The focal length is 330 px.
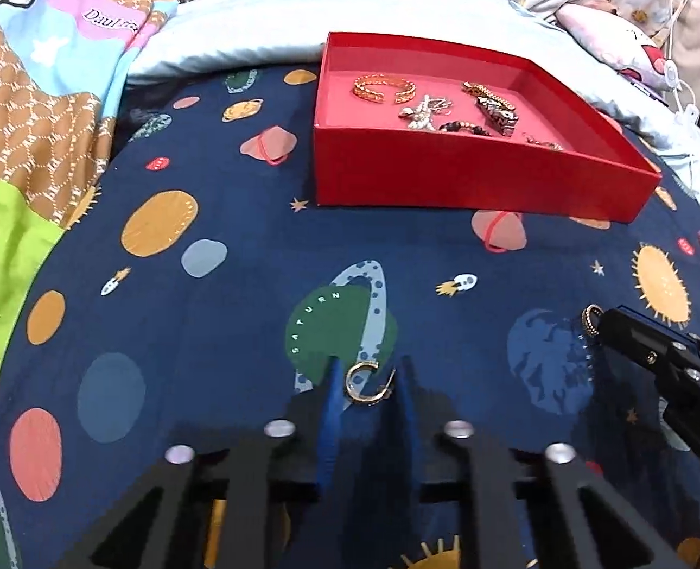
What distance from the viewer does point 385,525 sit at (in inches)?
3.72

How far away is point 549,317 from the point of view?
0.145 metres

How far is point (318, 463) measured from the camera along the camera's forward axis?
0.070 meters

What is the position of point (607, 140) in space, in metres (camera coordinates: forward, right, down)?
(0.202, 0.218, -0.123)

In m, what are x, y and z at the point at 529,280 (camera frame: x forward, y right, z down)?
(0.158, 0.094, -0.002)

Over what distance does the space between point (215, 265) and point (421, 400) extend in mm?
117

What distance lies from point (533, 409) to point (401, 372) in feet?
0.206

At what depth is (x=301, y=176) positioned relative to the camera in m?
0.198

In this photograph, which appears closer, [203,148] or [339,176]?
[339,176]

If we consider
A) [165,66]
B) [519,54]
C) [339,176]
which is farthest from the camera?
[519,54]

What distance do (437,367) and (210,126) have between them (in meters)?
0.253

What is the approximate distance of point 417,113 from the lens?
230mm

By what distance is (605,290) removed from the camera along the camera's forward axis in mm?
156

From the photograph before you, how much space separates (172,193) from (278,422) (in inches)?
6.81

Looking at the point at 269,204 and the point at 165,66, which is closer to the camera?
the point at 269,204

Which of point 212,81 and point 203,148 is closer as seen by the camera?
point 203,148

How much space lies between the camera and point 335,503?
0.099 meters

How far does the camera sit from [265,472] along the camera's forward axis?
62 millimetres

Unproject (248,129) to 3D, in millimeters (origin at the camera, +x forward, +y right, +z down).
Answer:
(235, -82, -121)

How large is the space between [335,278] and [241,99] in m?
0.233

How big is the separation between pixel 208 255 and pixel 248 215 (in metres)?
0.033

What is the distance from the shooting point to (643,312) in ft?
0.485

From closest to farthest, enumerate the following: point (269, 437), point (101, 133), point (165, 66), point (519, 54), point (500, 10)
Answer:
point (269, 437), point (101, 133), point (165, 66), point (519, 54), point (500, 10)
